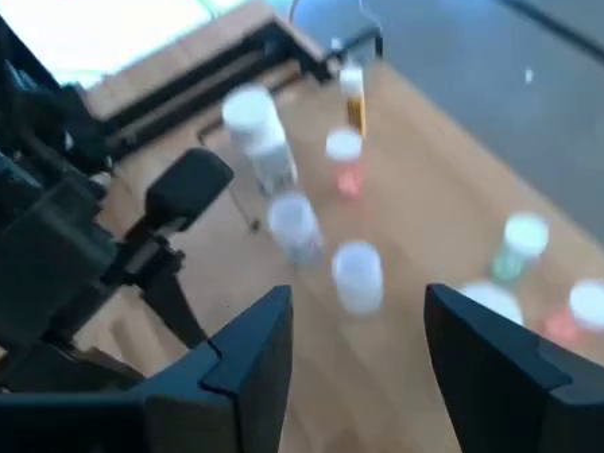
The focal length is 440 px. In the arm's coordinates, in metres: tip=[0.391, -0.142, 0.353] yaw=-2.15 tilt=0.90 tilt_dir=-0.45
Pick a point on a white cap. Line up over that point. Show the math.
White cap: pixel (595, 302)
Spot straight below the gripper: (390, 415)
Gap right in the image ≈ 0.121 m
Gap up in the image ≈ 0.049 m
Image right, in the arm's axes = (cos(yaw), sin(yaw)) = (cos(-2.15), sin(-2.15)) = (-0.547, -0.837)
Image up, in the arm's axes = (-sin(yaw), cos(yaw)) = (0.837, -0.547)
Move = gap right × image right + gap up × image up = 0.121 × (-0.547, -0.837) + 0.049 × (0.837, -0.547) = (-0.025, -0.128) m
Target = tip + move = (0.391, -0.142) + (-0.025, -0.128) = (0.366, -0.270) m
Length of the move = √((-0.025)² + (-0.128)²) = 0.130 m
Lined up already (within 0.02 m)? 0.130 ≥ 0.02, so no
